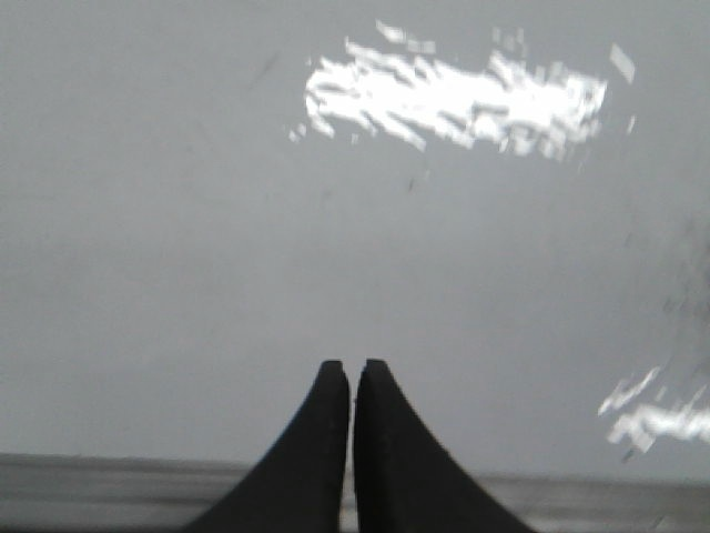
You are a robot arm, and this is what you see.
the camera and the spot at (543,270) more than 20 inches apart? no
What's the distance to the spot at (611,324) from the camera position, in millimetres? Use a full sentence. The z-distance from the camera to the spot at (611,324) is 213 millimetres.
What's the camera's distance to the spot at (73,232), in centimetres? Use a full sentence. In camera coordinates, the spot at (73,232) has a depth of 18.1 centimetres.
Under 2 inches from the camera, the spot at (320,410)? no
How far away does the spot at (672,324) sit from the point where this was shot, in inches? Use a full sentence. The distance from the camera to the spot at (672,324) is 8.6 inches.
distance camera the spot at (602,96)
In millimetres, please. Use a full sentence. The estimated depth of the spot at (602,96) from the camera is 228 millimetres.
